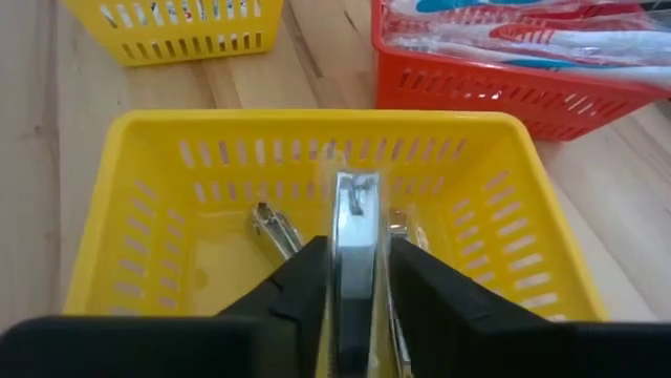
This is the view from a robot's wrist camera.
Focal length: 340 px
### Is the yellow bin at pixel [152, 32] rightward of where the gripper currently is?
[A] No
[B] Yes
A

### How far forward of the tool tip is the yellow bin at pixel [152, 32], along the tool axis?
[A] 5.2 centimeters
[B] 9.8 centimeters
B

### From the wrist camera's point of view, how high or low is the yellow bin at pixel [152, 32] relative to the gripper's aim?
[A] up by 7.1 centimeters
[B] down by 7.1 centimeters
A

